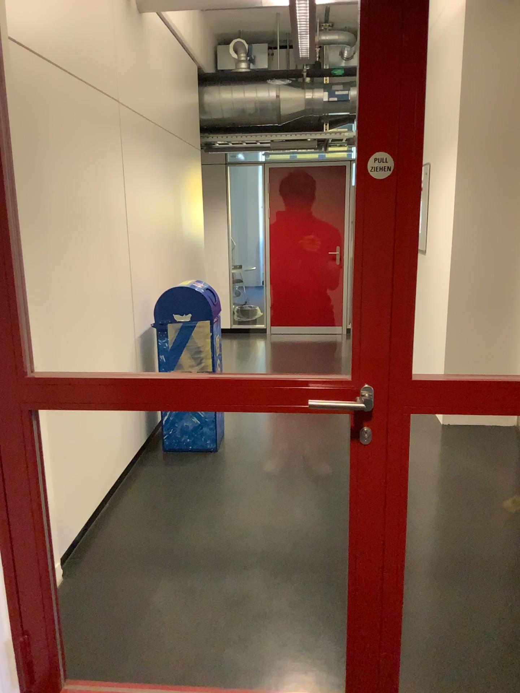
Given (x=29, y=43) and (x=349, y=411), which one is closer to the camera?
(x=349, y=411)

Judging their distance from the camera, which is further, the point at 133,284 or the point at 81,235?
the point at 133,284

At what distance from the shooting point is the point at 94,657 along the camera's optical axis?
2.00m

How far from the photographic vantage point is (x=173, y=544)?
8.90 ft

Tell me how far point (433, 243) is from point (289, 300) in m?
1.74

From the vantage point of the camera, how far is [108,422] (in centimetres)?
318

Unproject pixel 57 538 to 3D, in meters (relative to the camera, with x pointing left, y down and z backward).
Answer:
(0.86, 0.82, -2.43)

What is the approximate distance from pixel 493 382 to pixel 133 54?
10.3 ft

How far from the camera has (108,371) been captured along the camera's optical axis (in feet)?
9.87

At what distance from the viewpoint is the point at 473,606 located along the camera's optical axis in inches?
88.7

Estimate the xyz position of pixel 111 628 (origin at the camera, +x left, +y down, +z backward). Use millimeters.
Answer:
(561, 1060, -2152)

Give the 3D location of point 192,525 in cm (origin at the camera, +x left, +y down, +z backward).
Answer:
(34, 90, -288)

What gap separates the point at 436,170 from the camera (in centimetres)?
427

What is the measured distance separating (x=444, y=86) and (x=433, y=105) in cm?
15

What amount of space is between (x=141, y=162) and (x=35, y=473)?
259 cm

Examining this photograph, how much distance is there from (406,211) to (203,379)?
0.66 meters

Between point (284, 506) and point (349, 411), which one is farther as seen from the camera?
point (284, 506)

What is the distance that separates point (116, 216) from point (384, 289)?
2.20m

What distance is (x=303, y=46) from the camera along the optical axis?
377cm

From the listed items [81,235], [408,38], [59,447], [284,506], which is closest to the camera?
[408,38]

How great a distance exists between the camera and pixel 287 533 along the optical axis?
2.80m

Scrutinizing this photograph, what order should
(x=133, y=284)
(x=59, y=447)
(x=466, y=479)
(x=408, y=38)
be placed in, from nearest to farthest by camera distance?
(x=408, y=38) < (x=59, y=447) < (x=466, y=479) < (x=133, y=284)

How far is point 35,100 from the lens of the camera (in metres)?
2.27
